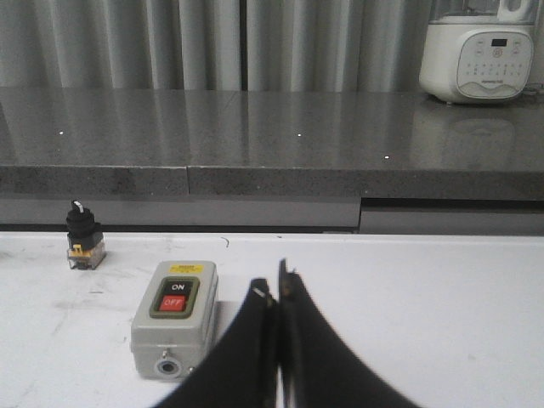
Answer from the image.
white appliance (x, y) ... (x=480, y=51)
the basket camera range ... No basket in this image
